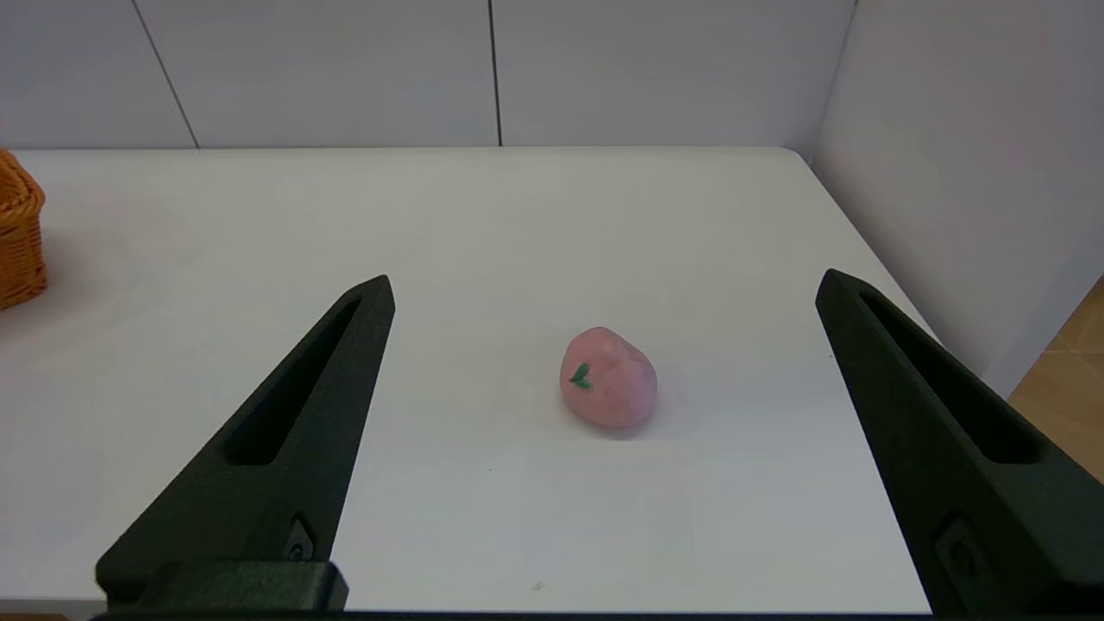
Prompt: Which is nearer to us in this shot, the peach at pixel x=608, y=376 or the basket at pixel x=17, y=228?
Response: I'd say the peach.

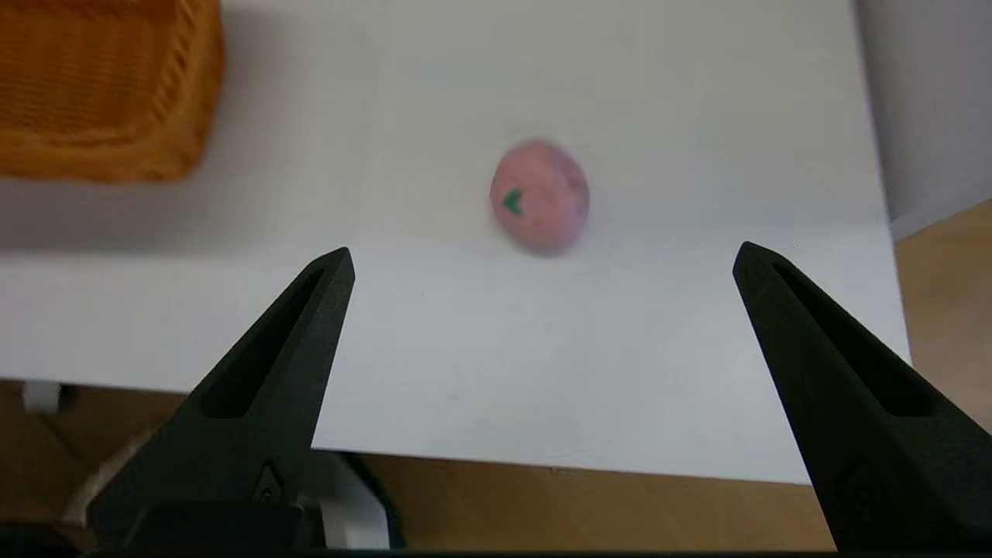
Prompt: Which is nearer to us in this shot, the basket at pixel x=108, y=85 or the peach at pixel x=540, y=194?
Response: I'd say the peach.

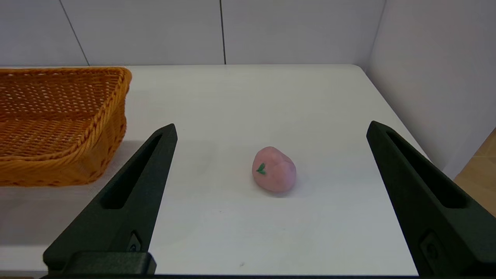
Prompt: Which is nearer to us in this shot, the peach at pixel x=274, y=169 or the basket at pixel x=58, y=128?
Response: I'd say the peach.

